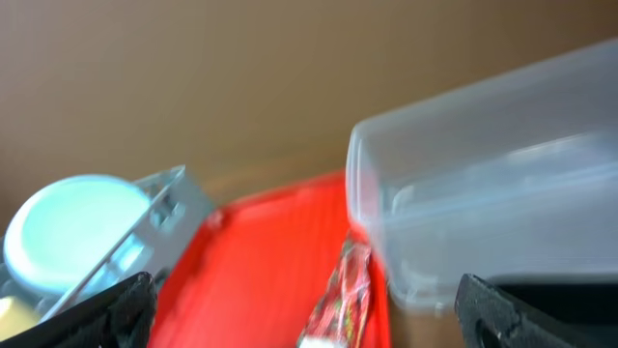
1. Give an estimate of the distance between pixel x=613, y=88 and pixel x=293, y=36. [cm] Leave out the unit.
42.9
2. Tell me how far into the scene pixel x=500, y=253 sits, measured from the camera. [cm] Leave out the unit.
24.0
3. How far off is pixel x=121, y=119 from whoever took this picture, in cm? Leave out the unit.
67.5
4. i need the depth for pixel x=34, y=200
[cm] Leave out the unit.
39.2
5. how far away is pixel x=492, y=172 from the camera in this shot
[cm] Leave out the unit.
36.1
